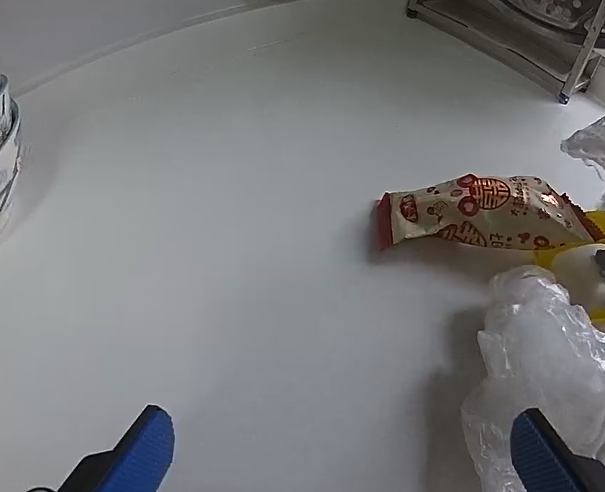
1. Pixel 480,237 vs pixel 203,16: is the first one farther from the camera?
No
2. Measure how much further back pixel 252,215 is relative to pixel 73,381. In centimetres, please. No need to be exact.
Depth difference is 7 cm.
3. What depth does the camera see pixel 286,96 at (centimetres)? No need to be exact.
Its depth is about 33 cm.
